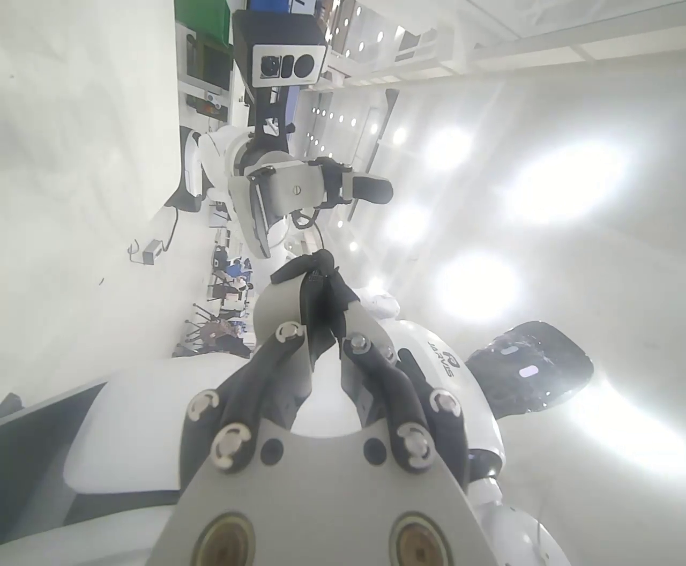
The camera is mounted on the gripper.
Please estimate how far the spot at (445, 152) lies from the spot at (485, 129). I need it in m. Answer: I'd say 0.712 m.
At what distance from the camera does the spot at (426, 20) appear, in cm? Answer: Around 423.4 cm.
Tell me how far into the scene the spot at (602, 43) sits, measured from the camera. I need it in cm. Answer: Around 321.5 cm.
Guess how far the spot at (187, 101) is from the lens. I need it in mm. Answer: I'd estimate 2318 mm.
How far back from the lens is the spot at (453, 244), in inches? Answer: It's 187.8 in away.
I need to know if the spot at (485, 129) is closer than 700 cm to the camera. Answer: Yep.
